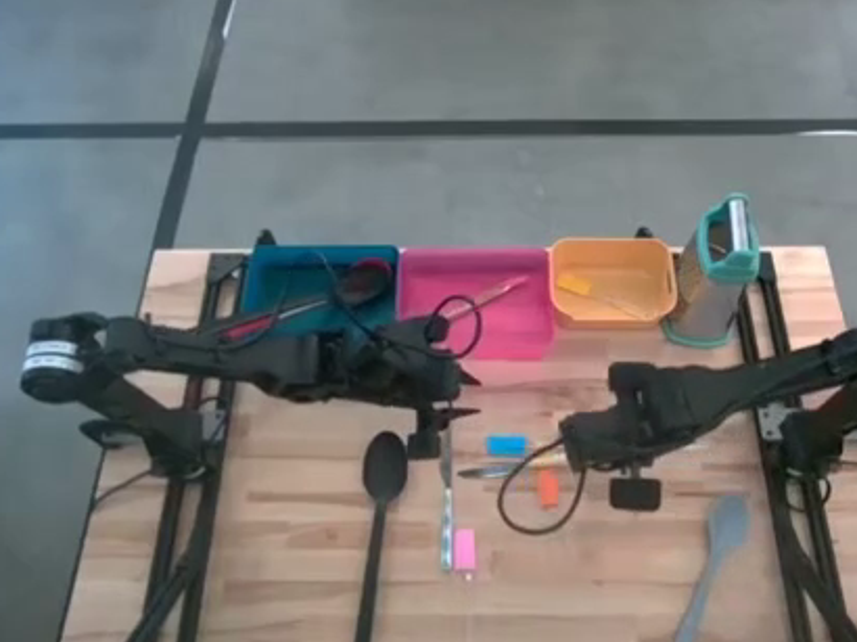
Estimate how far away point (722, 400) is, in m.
0.66
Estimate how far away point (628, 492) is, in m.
0.82
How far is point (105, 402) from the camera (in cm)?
75.7
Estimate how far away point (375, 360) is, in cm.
72.5
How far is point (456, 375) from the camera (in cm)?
79.8
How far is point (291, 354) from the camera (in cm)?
74.0
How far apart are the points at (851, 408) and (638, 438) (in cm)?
28.3
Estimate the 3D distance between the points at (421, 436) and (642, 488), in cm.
28.1
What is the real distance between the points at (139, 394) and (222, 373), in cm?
17.6
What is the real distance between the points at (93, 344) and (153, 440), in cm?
19.6
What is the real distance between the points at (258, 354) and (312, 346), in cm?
6.0
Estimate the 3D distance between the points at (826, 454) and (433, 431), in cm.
52.3
